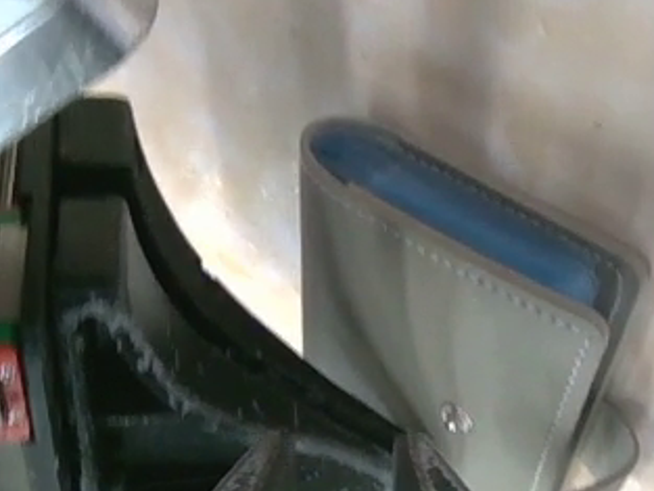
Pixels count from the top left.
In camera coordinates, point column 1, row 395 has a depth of 4.9in.
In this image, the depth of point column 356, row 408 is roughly 7.8in.
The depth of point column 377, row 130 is 7.6in.
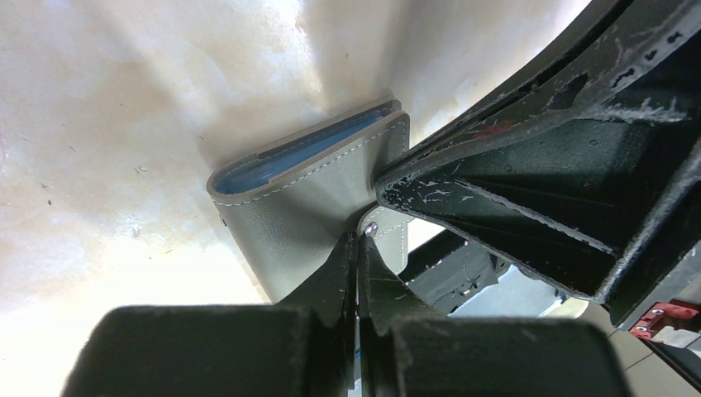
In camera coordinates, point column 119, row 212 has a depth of 4.3in.
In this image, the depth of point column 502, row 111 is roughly 3.8in.
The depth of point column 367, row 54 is 4.7in.
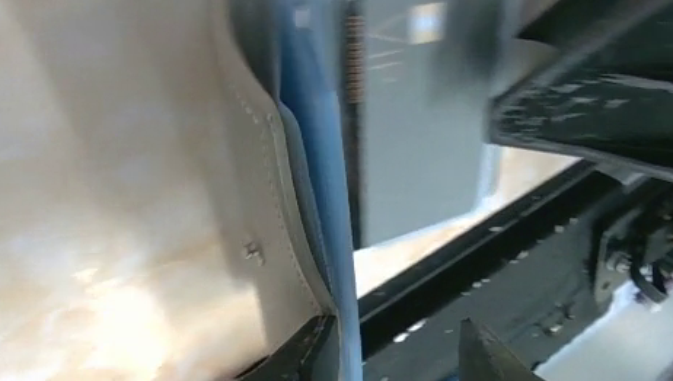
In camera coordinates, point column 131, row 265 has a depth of 7.2in.
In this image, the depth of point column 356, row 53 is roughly 6.9in.
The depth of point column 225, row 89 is 6.7in.
